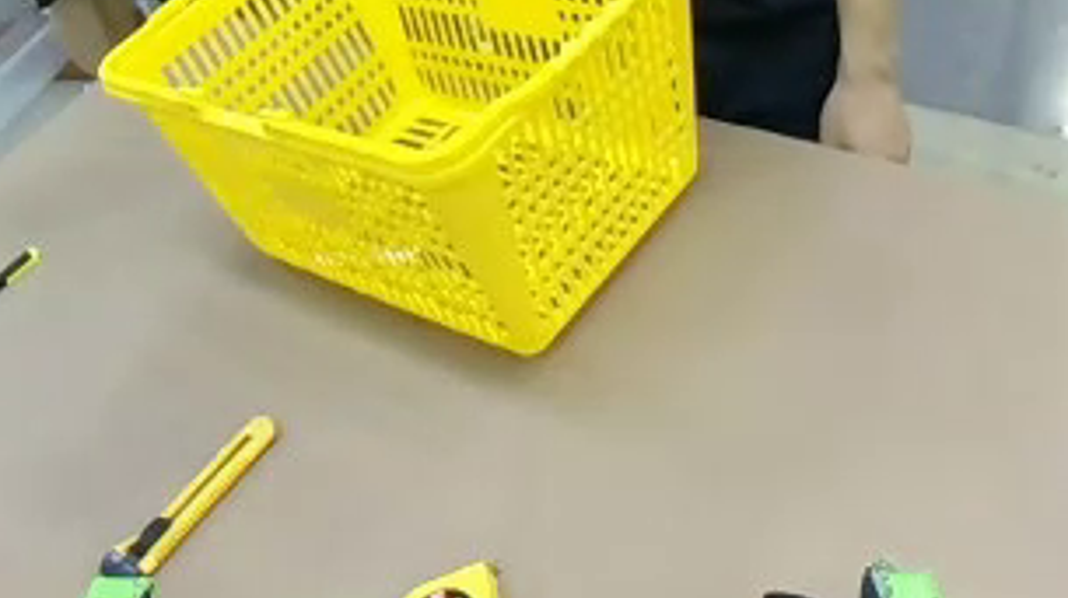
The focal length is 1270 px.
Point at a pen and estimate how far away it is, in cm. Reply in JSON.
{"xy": [26, 260], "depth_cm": 104.3}
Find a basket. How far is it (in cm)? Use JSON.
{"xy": [421, 85], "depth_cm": 99.7}
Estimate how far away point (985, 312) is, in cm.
67.8
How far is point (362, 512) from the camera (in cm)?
71.5
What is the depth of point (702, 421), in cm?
68.8
